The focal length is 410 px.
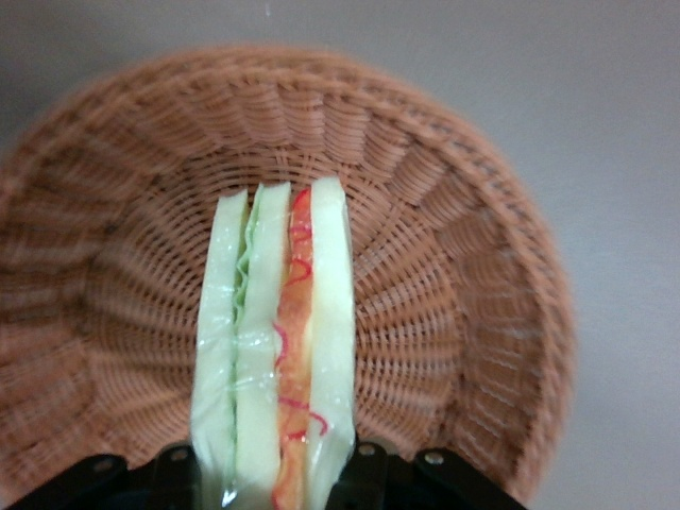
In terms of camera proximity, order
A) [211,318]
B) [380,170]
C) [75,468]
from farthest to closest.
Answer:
[380,170] > [211,318] > [75,468]

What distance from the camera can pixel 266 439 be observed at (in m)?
0.11

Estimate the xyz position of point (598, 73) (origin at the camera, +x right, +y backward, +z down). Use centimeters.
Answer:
(13.6, -21.8, -9.9)

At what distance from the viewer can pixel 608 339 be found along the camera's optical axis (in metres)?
0.24

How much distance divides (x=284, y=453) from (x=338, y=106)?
0.14m

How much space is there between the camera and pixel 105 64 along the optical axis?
8.37 inches

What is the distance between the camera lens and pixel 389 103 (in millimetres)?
177

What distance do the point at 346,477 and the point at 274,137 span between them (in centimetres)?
15.4

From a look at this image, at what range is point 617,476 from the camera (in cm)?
26.0

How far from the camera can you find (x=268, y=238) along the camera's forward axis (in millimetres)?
138

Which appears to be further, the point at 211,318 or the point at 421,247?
the point at 421,247

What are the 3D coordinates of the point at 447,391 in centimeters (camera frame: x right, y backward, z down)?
(5.9, -23.2, 7.4)

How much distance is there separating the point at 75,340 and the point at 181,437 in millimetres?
77

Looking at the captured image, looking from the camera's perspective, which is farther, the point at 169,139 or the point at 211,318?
the point at 169,139

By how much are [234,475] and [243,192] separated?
3.67 inches

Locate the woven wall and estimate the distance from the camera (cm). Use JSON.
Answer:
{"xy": [468, 266], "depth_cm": 21.3}

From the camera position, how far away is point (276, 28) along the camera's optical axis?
21.2 centimetres

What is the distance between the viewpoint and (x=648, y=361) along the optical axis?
0.25 metres
